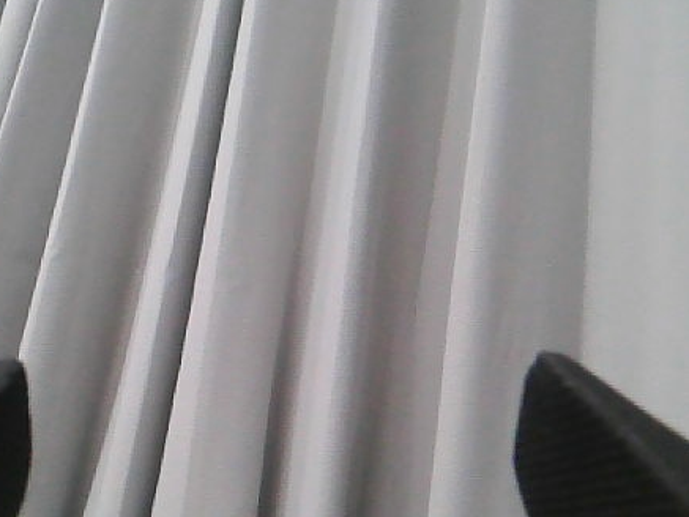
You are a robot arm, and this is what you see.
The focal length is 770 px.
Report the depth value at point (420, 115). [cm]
70.8
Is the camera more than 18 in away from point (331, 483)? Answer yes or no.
Yes.
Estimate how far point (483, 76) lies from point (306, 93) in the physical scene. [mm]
184
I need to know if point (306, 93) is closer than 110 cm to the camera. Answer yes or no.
Yes.
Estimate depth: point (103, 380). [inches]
29.6
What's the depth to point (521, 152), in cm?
64.9
